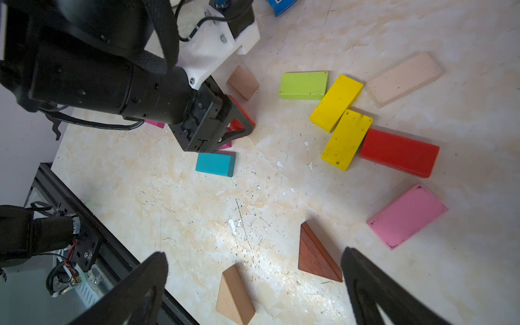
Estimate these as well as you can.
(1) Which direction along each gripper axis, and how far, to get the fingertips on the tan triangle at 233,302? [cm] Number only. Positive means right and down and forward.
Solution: -2.4, 14.7, 5.5
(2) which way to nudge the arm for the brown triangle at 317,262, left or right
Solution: right
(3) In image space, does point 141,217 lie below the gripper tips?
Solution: no
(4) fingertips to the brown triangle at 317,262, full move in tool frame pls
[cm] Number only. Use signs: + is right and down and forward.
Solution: 6.3, 8.3, 5.7
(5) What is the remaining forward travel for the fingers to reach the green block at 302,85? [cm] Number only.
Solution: 19.2
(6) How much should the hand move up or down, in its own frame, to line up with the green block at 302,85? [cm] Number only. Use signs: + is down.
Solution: -5.9
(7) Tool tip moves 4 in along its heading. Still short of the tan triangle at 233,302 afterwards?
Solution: no
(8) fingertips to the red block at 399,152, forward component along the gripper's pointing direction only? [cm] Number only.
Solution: 10.5
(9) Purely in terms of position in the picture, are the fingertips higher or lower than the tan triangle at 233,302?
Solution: higher
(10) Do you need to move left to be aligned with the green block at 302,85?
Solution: no
